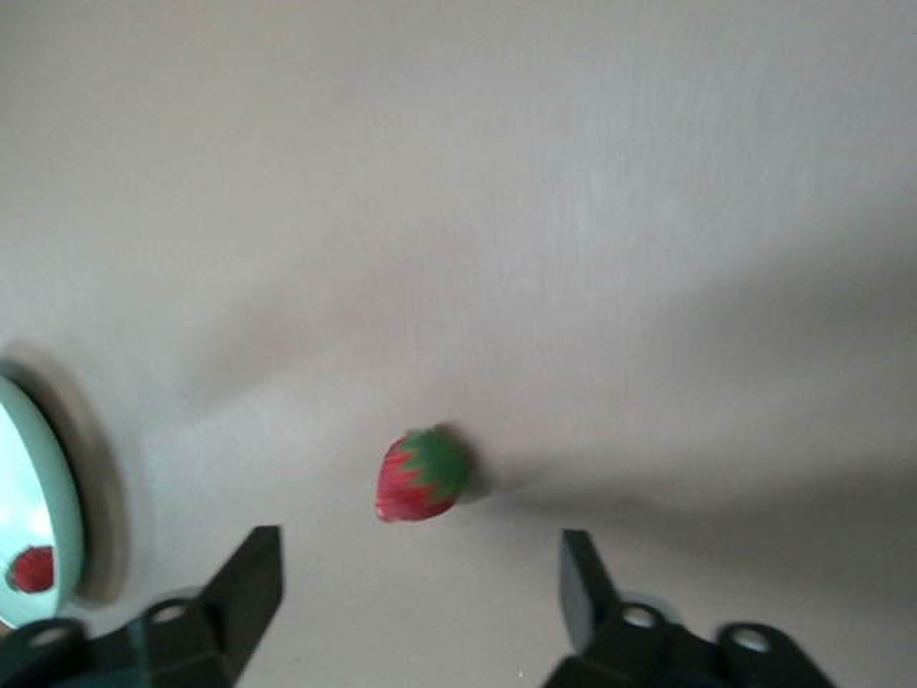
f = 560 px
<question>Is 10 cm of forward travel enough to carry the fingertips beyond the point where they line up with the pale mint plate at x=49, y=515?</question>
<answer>nope</answer>
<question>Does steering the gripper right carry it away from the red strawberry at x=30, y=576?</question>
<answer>yep</answer>
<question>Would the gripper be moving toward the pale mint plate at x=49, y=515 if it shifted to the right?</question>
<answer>nope</answer>
